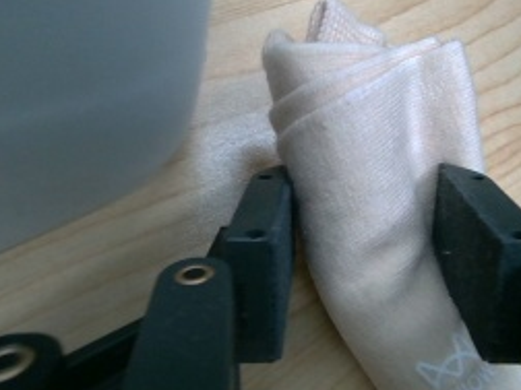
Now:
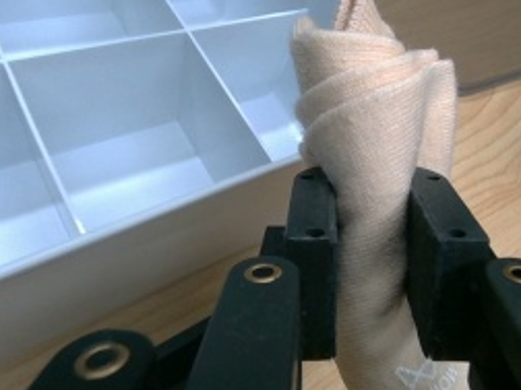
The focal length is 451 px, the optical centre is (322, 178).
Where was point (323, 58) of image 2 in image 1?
moved
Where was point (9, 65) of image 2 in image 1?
out of view
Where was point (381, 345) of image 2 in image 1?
moved
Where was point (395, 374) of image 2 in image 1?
moved
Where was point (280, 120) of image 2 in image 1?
hidden
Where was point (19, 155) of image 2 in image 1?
out of view
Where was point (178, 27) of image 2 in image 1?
out of view
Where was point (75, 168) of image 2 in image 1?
out of view
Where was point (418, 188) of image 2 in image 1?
on the gripper
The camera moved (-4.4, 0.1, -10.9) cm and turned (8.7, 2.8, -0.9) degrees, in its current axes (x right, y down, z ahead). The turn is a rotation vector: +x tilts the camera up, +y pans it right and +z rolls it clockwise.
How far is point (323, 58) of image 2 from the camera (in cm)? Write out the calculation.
In image 1: it moved, so can't triangulate
Depth ≈ 8.4 cm
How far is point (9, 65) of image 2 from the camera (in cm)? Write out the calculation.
In image 1: out of view, so can't triangulate
Depth ≈ 14.0 cm
